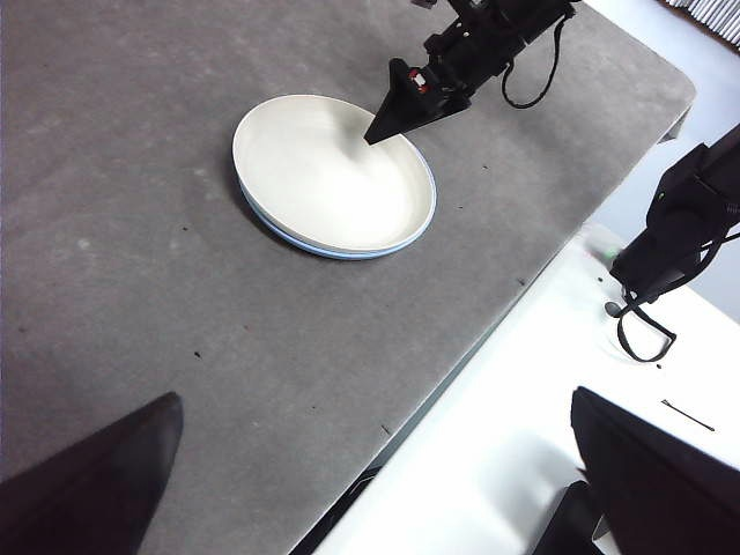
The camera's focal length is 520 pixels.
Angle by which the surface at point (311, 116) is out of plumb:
58 degrees
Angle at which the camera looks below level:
54 degrees
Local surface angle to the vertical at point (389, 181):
86 degrees
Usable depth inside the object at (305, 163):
2.0 cm
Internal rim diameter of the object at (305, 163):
19.5 cm
